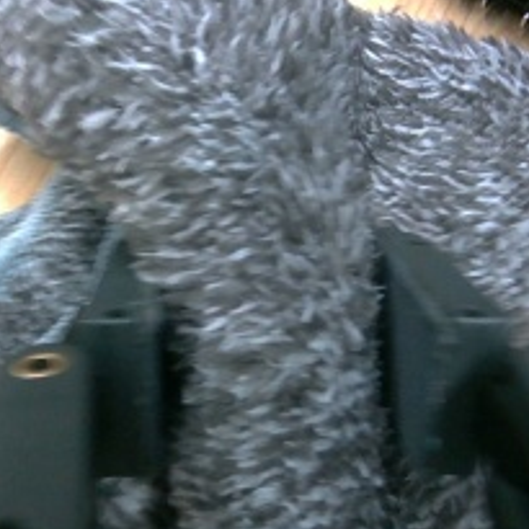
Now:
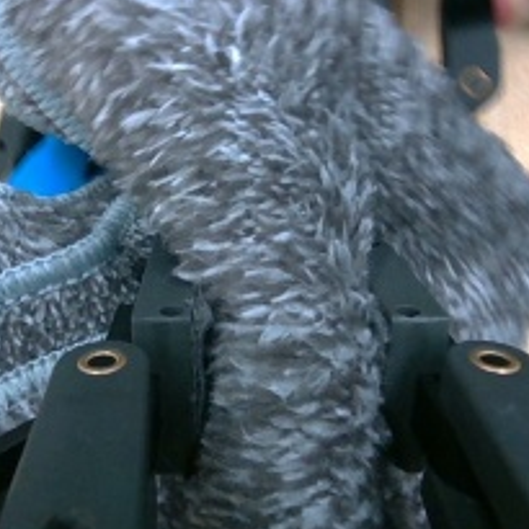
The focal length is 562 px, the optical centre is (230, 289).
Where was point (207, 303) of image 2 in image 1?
moved
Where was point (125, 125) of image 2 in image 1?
moved
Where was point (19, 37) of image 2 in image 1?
moved
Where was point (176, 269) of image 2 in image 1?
moved
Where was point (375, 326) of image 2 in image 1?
moved
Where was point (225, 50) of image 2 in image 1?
moved
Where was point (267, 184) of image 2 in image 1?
moved
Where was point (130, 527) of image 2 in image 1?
on the gripper
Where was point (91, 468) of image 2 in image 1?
on the gripper
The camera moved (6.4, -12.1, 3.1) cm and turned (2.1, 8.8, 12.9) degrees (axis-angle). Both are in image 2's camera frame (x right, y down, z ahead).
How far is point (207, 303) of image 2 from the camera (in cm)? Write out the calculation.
Same point in image 1: it moved, so can't triangulate
Estimated depth ~ 8.5 cm
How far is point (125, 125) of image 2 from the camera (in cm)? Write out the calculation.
Same point in image 1: it moved, so can't triangulate
Estimated depth ~ 8.8 cm
